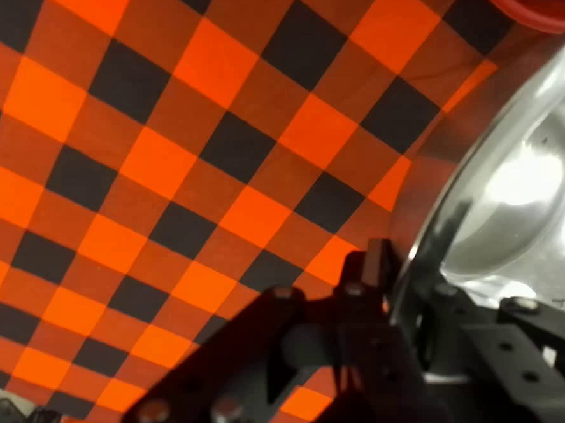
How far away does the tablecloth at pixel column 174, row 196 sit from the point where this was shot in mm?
346 mm

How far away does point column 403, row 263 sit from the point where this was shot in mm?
128 mm

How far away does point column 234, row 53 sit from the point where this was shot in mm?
293 mm

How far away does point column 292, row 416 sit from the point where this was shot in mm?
509 mm

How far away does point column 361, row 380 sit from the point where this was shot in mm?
84 mm

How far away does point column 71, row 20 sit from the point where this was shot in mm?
280 mm

